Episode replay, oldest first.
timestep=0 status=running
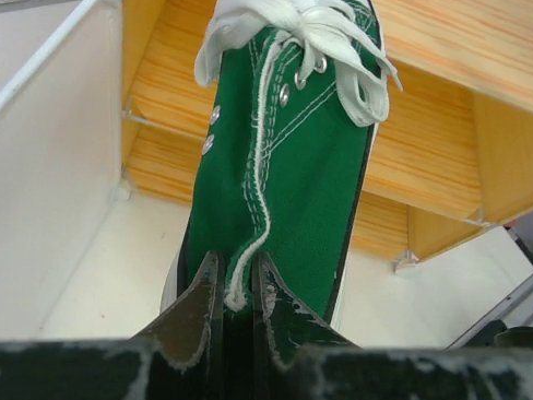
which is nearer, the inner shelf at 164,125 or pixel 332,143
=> Should be pixel 332,143.
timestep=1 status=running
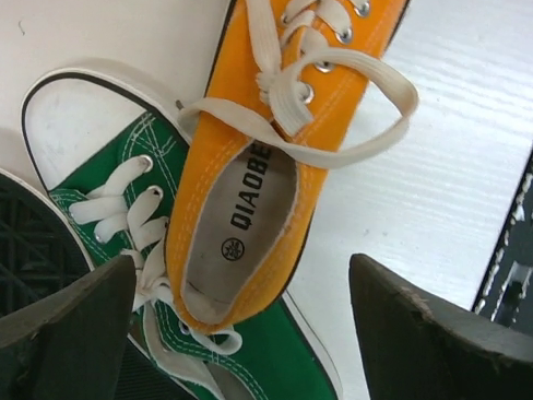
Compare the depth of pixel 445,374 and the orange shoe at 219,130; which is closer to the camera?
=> Pixel 445,374 is in front.
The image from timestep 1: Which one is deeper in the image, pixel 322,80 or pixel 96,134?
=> Pixel 96,134 is further away.
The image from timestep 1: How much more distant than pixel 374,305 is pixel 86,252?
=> Roughly 4.1 in farther from the camera.
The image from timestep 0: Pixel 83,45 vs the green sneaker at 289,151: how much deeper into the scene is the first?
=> Close to 2.8 in.
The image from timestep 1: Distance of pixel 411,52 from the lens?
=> That's 9.1 in.
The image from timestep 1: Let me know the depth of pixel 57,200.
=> About 8.8 in from the camera.
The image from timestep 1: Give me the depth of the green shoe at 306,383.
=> I'd say 8.3 in.
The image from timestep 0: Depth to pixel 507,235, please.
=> It's 27.9 in away.
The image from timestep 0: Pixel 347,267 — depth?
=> 22.9 in from the camera.
